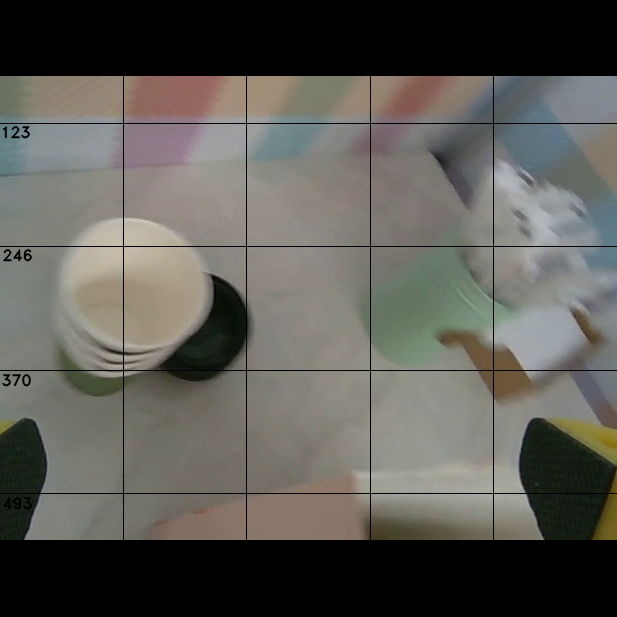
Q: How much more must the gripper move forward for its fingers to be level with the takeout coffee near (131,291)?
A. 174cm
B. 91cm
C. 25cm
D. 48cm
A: C
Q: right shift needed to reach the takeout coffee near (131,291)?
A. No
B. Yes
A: A
